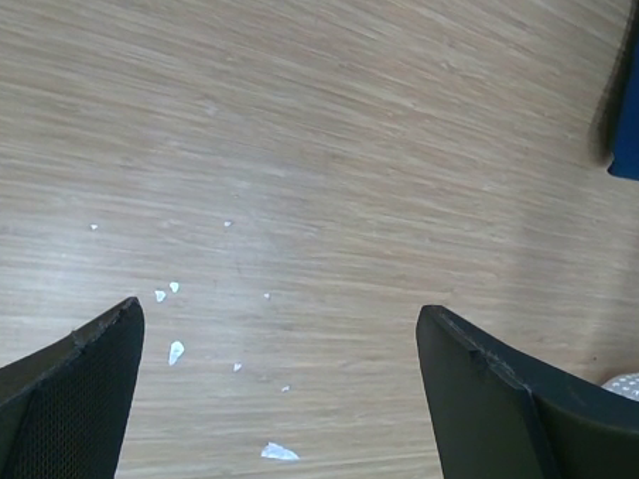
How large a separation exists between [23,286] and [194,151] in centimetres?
12.3

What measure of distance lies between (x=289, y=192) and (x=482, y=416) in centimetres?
28.3

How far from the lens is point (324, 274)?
40.2 cm

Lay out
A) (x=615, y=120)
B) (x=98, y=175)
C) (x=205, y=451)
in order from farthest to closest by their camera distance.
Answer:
(x=615, y=120) > (x=205, y=451) > (x=98, y=175)

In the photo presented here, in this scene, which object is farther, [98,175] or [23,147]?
[98,175]

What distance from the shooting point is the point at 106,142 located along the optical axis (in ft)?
1.004

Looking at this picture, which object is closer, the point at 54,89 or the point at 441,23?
the point at 54,89

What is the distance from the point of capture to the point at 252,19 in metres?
0.332

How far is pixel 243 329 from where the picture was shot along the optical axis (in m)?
0.379

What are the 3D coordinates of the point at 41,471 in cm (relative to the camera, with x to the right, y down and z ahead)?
(-4.3, 3.6, 8.3)

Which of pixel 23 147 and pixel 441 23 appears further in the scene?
pixel 441 23

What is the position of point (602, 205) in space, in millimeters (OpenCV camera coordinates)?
(276, -33, 551)

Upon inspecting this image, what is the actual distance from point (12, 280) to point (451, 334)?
26.6 cm

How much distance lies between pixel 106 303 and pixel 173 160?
9.4 cm

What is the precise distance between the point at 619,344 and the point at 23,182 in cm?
61.3

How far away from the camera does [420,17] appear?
0.392 meters

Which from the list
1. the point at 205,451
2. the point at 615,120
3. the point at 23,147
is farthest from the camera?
the point at 615,120

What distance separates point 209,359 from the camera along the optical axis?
37.1 cm

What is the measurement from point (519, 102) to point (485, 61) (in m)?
0.052

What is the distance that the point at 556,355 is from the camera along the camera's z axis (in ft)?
1.868

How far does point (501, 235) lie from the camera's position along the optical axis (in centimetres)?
48.6

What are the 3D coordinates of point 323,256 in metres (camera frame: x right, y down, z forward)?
(0.002, 0.012, 0.398)

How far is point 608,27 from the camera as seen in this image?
494 millimetres
